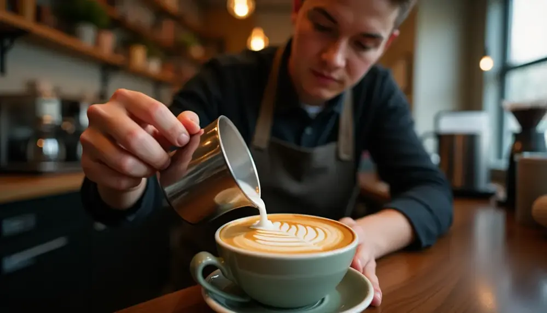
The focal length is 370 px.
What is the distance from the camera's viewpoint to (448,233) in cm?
98

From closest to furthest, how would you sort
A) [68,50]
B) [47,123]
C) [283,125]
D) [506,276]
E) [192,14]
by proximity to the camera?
[506,276]
[283,125]
[47,123]
[68,50]
[192,14]

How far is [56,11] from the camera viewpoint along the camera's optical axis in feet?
7.29

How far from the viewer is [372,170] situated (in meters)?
2.86

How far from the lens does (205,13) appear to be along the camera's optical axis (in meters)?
4.84

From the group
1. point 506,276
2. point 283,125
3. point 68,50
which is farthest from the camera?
point 68,50

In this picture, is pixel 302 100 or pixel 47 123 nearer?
pixel 302 100

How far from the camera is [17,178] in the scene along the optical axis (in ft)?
4.88

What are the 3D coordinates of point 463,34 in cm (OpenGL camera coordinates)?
(165, 106, -318)

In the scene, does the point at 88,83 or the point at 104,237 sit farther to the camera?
the point at 88,83

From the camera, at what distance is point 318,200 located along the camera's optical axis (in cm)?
115

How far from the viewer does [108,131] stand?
577 mm

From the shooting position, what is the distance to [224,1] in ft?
15.3

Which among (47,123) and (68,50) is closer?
(47,123)

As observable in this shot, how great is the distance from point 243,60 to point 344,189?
0.54m

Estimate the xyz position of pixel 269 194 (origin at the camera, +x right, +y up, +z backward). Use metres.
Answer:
(-0.01, -0.11, -1.09)

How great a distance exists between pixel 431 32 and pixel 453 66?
365 mm

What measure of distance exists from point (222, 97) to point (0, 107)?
1305 millimetres

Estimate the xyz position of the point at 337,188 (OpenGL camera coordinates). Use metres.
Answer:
(0.21, -0.11, -1.20)

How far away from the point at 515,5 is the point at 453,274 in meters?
2.93

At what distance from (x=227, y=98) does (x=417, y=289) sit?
76 cm

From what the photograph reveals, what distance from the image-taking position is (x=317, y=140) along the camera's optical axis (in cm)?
123

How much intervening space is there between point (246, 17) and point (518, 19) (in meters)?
3.02
